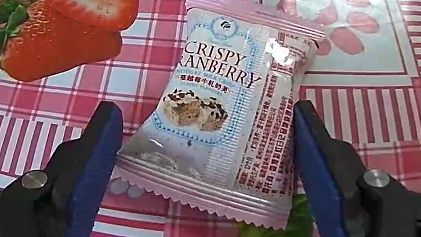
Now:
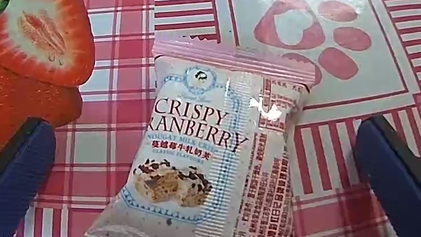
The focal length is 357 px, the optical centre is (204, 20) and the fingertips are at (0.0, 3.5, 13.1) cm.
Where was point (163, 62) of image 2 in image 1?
[195, 13]
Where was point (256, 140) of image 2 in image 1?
[268, 79]
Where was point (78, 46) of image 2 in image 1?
[124, 0]
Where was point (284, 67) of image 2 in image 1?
[298, 25]
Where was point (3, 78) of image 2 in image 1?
[55, 20]
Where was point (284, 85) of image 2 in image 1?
[296, 38]
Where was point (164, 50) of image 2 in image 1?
[196, 3]
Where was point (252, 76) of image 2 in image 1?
[269, 29]
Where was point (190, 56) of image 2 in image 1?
[217, 9]
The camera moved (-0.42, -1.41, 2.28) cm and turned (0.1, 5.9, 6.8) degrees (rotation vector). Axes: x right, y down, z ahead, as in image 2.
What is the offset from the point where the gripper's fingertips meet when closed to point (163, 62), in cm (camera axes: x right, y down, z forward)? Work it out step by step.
Match in image 1: (195, 13)
Lens distortion: small
Corrected for the turn = (195, 13) rotated by (-0.1, -5.9, -6.8) degrees = (157, 17)
Disparity in y = 17 - 62 = -45 px
Pixels from centre = 17 - 20 = -3 px
Depth = (focal length * move down - pixels from centre * move ahead) / disparity = (357 * (-1.41) - (-3) * 2.28) / (-45) = (-503.37 - (-6.84)) / (-45) = -496.53 / (-45) = 11.0 cm
Right of the camera = (x - centre x) * depth / focal length = (163 - 204) * 11.0 / 357 = -1.3 cm
Down from the camera = (y - centre y) * depth / focal length = (62 - 20) * 11.0 / 357 = 1.3 cm
Offset = (right, down, depth) - fingertips = (-1.3, 1.3, 11.0) - (0.0, 3.5, 13.1) = (-1.3, -2.2, -2.1) cm
If I closed now, would that point be between the fingertips? no
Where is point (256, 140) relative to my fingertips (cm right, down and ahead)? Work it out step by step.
Match in image 1: (268, 79)
Lens distortion: small
Corrected for the turn = (268, 79) rotated by (-0.1, -5.9, -6.8) degrees = (237, 73)
Disparity in y = 73 - 140 = -67 px
Pixels from centre = 73 - 20 = 53 px
Depth = (focal length * move down - pixels from centre * move ahead) / disparity = (357 * (-1.41) - 53 * 2.28) / (-67) = (-503.37 - 120.84) / (-67) = -624.21 / (-67) = 9.3 cm
Right of the camera: about 1.4 cm
Down from the camera: about 3.3 cm
Offset = (right, down, depth) - fingertips = (1.4, 3.3, 9.3) - (0.0, 3.5, 13.1) = (1.4, -0.2, -3.8) cm
If I closed now, would that point be between the fingertips? maybe
